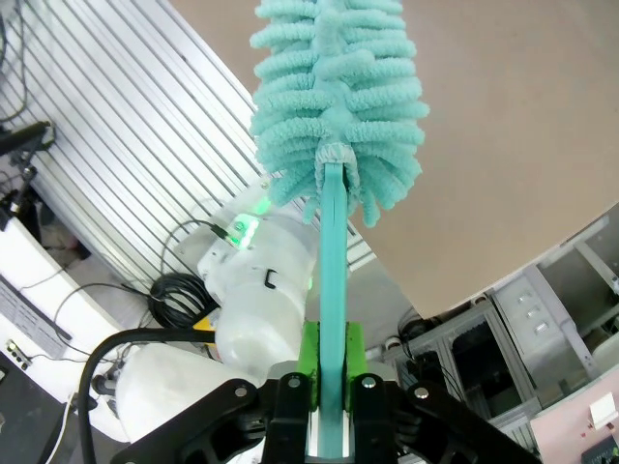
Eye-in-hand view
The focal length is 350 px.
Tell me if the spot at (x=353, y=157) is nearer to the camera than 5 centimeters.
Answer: No
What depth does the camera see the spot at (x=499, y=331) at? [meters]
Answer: 1.117 meters
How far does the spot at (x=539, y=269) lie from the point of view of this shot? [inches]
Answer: 44.0 inches
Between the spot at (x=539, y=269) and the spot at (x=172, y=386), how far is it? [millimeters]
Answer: 1318 millimeters
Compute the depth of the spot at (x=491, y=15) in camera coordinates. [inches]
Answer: 10.8 inches
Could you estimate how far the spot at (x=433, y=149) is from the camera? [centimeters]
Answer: 36.0 centimeters
